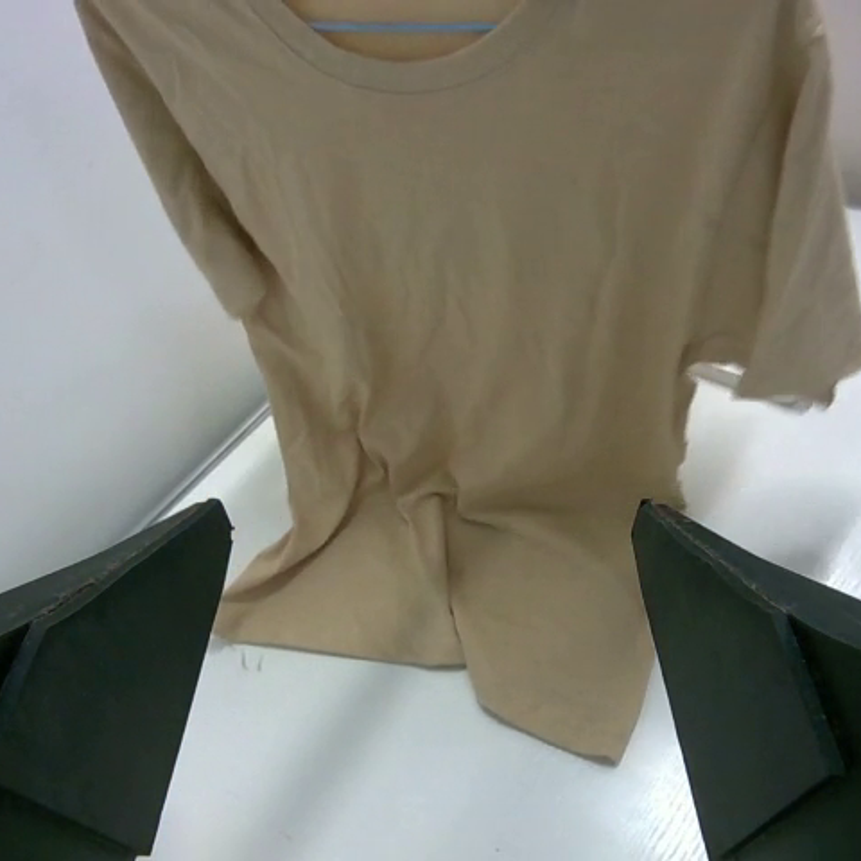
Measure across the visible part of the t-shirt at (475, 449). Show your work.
Real span ~ 43.2 cm
Edge pixels: (475, 42), (475, 693)
Apparent span = 693 - 42 = 651 px
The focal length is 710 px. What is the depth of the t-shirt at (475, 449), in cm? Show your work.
Distance from the camera = focal length * real span / apparent span = 710 * 43.2 / 651 = 47.1 cm
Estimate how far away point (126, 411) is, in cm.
74.1
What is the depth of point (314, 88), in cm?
39.5
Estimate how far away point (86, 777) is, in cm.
9.3
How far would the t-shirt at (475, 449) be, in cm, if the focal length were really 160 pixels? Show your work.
Distance from the camera = focal length * real span / apparent span = 160 * 43.2 / 651 = 10.6 cm
